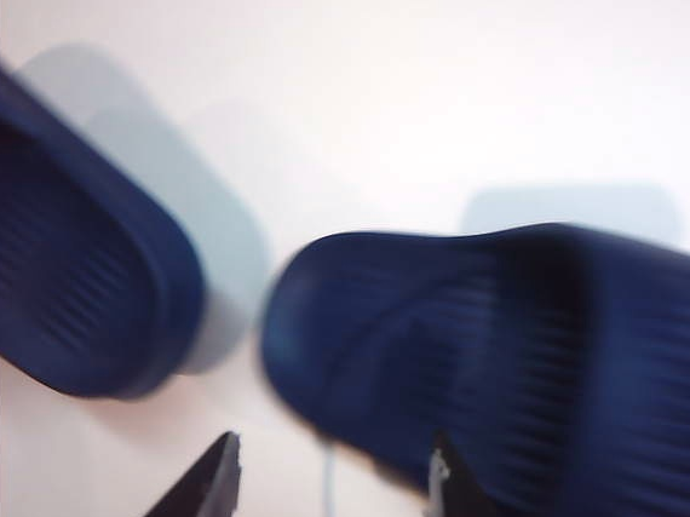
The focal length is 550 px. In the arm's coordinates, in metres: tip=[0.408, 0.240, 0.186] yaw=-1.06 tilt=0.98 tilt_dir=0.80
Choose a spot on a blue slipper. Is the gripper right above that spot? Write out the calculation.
Blue slipper: at (131, 312)
Going straight down, the gripper lands at: (493, 446)
Offset right in the image ≈ -0.177 m
Offset up in the image ≈ 0.058 m
Image right, in the arm's axes = (cos(yaw), sin(yaw)) = (cos(-1.06), sin(-1.06)) = (0.489, -0.872)
Image up, in the arm's axes = (-sin(yaw), cos(yaw)) = (0.872, 0.489)
Move = offset right · image right + offset up · image up = -0.177 · (0.489, -0.872) + 0.058 · (0.872, 0.489) = (-0.036, 0.183) m
Goal = tip + move = (0.408, 0.240) + (-0.036, 0.183) = (0.372, 0.423) m
Length of the move = √((-0.036)² + 0.183²) = 0.187 m
Lined up (within 0.02 m)? 0.187 ≥ 0.02, so no
